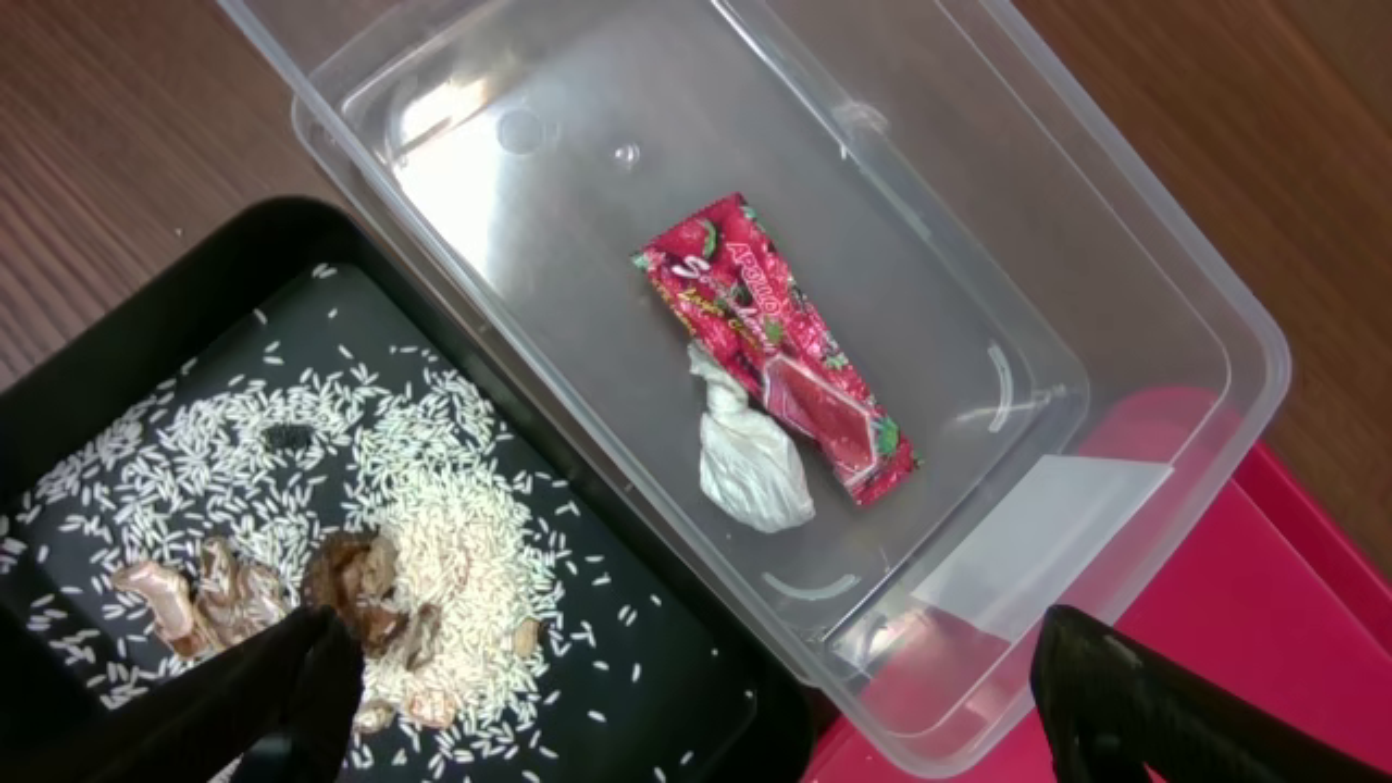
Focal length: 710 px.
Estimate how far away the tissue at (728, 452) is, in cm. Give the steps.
Actual span ~ 3.7 cm
Opposite edges: (699, 481), (768, 415)
Span in the image = sqrt((768 - 699)**2 + (481 - 415)**2) = 95 px
Distance = focal length * actual span / span in the image = 710 * 3.7 / 95 = 27.7 cm
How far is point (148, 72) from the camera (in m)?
0.272
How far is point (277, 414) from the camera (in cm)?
26.1
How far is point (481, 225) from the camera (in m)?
0.285
